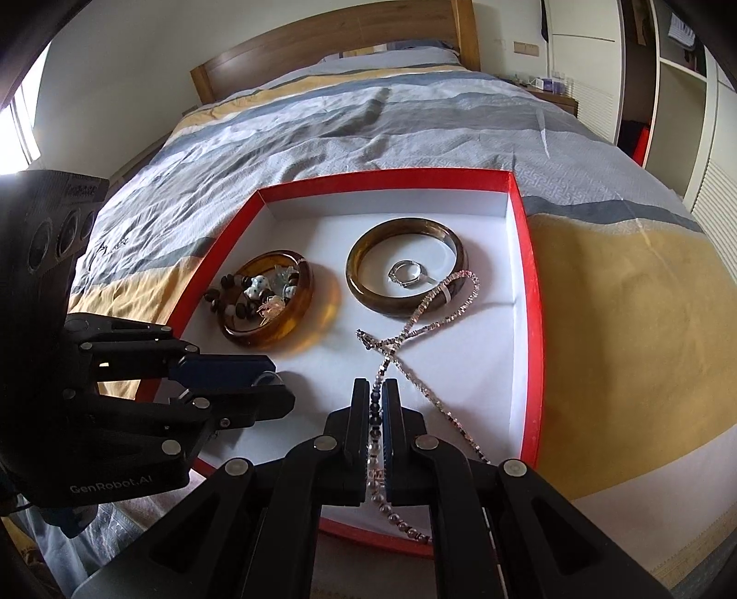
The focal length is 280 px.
lens-to-spot at [200, 284] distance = 6.8 inches
line length the spot at [216, 350] to the spot at [488, 403] = 6.6 inches
the spot at [488, 403] depth estimate = 4.7 inches
the spot at [489, 353] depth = 5.2 inches
farther from camera (the spot at [175, 281] vs the spot at [252, 102]) = the spot at [252, 102]
camera-to-spot at [577, 506] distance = 2.9 inches
camera range to the spot at [216, 350] = 6.6 inches
